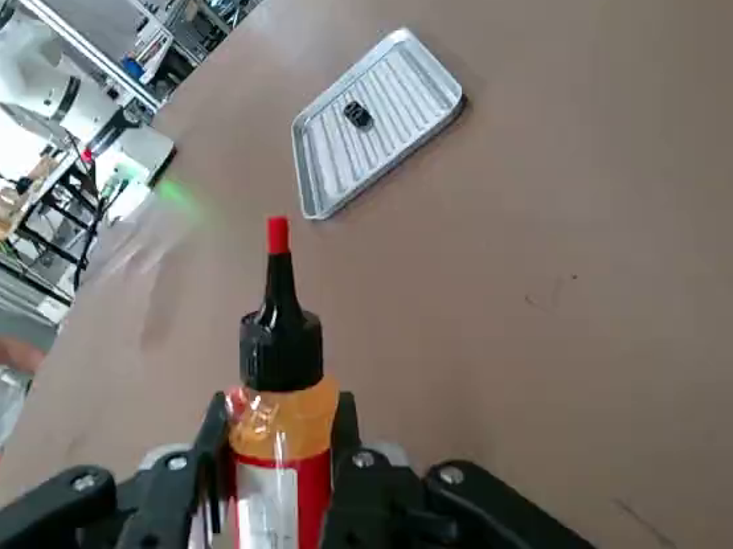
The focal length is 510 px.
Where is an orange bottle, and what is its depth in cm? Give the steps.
Location: (285, 402)
Endpoints: (243, 382), (337, 385)
Span in pixels = √((337 − 243)² + (385 − 382)²) = 94 px
Real span ≈ 2.5 cm
Depth = focal length × real span ÷ span in pixels = 510 × 2.5 ÷ 94 = 13.6 cm
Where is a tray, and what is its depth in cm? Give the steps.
Location: (397, 98)
Endpoints: (298, 176), (439, 63)
Span in pixels = √((439 − 298)² + (176 − 63)²) = 181 px
Real span ≈ 19.9 cm
Depth = focal length × real span ÷ span in pixels = 510 × 19.9 ÷ 181 = 56.1 cm
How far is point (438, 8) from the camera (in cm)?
64.3
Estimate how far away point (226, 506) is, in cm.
13.3
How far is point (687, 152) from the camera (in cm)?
29.0
